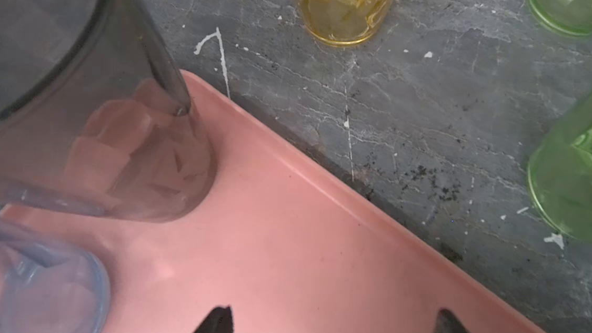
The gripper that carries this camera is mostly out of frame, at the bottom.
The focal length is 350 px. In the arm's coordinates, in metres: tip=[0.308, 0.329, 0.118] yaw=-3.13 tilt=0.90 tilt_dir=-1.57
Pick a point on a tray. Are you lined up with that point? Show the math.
Tray: at (333, 286)
Where the gripper would land if lowered straight down: (323, 310)
Gap right in the picture ≈ 0.005 m
Gap up in the picture ≈ 0.010 m
Picture right, in the arm's axes = (cos(yaw), sin(yaw)) = (cos(-3.13), sin(-3.13)) = (-1.000, -0.012)
Picture up, in the arm's axes = (-sin(yaw), cos(yaw)) = (0.012, -1.000)
Move = gap right × picture right + gap up × picture up = 0.005 × (-1.000, -0.012) + 0.010 × (0.012, -1.000) = (-0.005, -0.010) m
Target = tip + move = (0.308, 0.329) + (-0.005, -0.010) = (0.303, 0.319) m
Distance to move = √((-0.005)² + (-0.010)²) = 0.011 m
Lined up (within 0.02 m)? 0.011 < 0.02, so yes
